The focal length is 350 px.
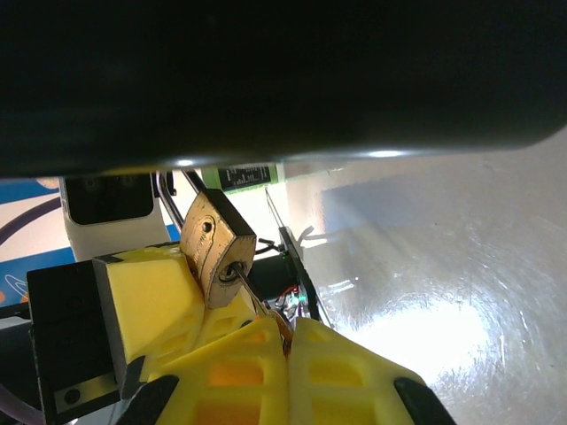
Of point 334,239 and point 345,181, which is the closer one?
point 345,181

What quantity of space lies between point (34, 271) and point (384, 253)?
157 millimetres

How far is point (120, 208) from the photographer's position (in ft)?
0.596

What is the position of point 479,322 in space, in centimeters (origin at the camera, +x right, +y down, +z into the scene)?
(5.8, 3.2, 9.9)

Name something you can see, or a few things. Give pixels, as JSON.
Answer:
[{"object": "key", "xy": [250, 287]}]

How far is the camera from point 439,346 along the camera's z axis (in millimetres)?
127

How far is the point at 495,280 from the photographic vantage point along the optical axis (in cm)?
8.8

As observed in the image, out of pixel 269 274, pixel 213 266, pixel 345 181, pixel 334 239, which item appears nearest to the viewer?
pixel 213 266

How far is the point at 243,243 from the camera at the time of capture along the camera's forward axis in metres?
0.103

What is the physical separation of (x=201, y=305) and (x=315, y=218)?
201 mm

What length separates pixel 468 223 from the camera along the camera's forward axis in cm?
9.5

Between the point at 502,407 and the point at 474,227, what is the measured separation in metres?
0.053

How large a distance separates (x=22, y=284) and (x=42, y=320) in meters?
0.806

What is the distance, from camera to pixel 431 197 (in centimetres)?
11.0

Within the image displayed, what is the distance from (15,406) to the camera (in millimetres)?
182

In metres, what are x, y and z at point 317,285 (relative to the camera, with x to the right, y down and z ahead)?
(0.040, 0.081, 0.377)

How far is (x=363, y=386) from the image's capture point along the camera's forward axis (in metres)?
0.061

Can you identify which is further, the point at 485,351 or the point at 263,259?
the point at 263,259
